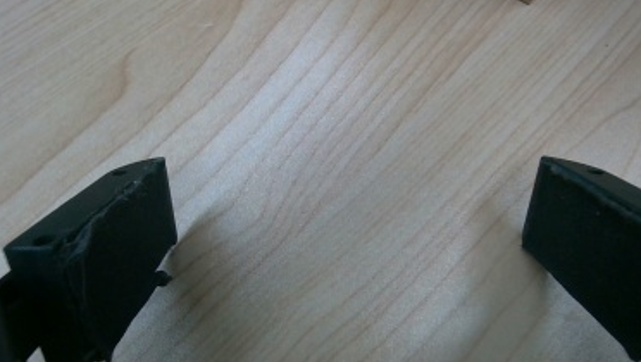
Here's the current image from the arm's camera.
As seen in the photo, which lies farther from the camera: the surface at (286, 93) or the surface at (628, 221)?
A: the surface at (286, 93)
B: the surface at (628, 221)
A
How far back from the lens is the surface at (485, 237)?
A: 0.024 m
B: 0.048 m
C: 0.012 m
D: 0.096 m
D
Guess how far the surface at (348, 92) is from the lens.
A: 0.115 m
B: 0.211 m
A
Say how far the surface at (628, 221) is from the surface at (348, 92).
A: 0.076 m
B: 0.032 m
C: 0.021 m
D: 0.050 m
A
What distance is there between the surface at (485, 237) and the surface at (280, 28)?
A: 0.131 m
B: 0.065 m
C: 0.186 m
D: 0.092 m
D
How much distance separates the camera from the surface at (614, 200)?
A: 0.065 m
B: 0.039 m
C: 0.108 m
D: 0.023 m
A
the camera and the surface at (576, 176) less than 0.1 m apart?
A: Yes
B: No
A
In this picture, how far from the camera is the surface at (280, 28)?
A: 0.410 m
B: 0.228 m
C: 0.070 m
D: 0.127 m
D
